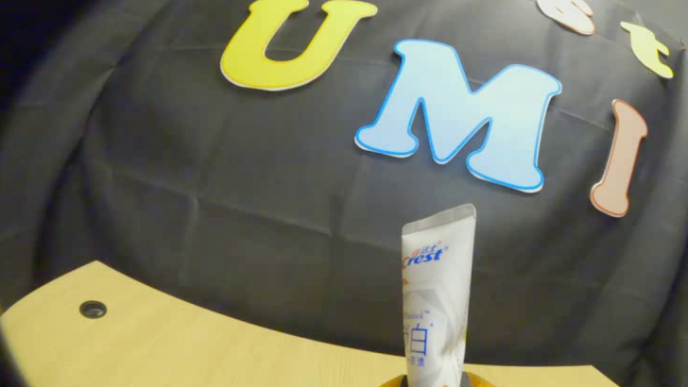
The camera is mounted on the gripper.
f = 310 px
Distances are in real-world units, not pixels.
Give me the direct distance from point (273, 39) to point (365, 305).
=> approximately 80 cm
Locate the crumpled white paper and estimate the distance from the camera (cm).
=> crumpled white paper not visible
